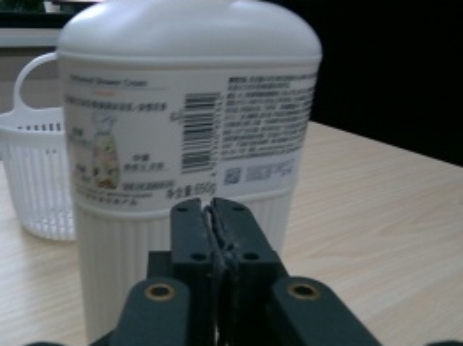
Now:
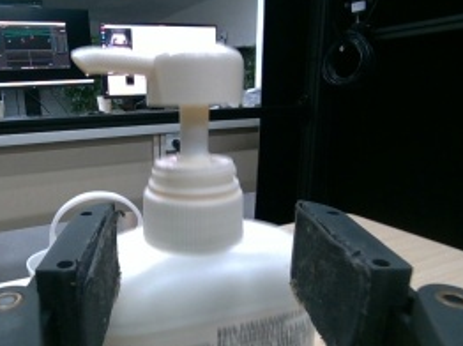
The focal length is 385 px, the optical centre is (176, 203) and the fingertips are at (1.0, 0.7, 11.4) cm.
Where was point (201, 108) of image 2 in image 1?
out of view
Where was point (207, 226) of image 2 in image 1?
out of view
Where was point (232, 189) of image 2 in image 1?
out of view
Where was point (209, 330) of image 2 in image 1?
[221, 78]
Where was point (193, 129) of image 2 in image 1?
out of view
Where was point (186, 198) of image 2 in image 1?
out of view
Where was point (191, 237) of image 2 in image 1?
out of view
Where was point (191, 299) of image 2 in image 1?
[204, 36]
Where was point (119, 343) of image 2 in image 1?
[134, 75]
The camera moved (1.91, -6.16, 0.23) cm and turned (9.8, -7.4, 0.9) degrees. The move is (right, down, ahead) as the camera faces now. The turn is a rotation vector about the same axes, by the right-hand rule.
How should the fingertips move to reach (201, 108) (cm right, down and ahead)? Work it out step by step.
Match in image 1: out of view, so can't triangulate
Estimated depth ≈ 12.0 cm
Right of the camera = (x - centre x) × depth / focal length = (201 - 176) × 12.0 / 385 = 0.8 cm
Down from the camera = (y - centre y) × depth / focal length = (108 - 203) × 12.0 / 385 = -3.0 cm
From the fingertips = (right, down, depth) - fingertips = (0.8, -3.0, 12.0) - (1.0, 0.7, 11.4) = (-0.2, -3.7, 0.6) cm
Would the fingertips close on that exact spot? no
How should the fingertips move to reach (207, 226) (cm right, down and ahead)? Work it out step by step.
Match in image 1: out of view, so can't triangulate
Estimated depth ≈ 12.5 cm
Right of the camera = (x - centre x) × depth / focal length = (207 - 176) × 12.5 / 385 = 1.0 cm
Down from the camera = (y - centre y) × depth / focal length = (226 - 203) × 12.5 / 385 = 0.7 cm
From the fingertips = (right, down, depth) - fingertips = (1.0, 0.7, 12.5) - (1.0, 0.7, 11.4) = (0.0, 0.0, 1.1) cm
Would the fingertips close on that exact spot? maybe
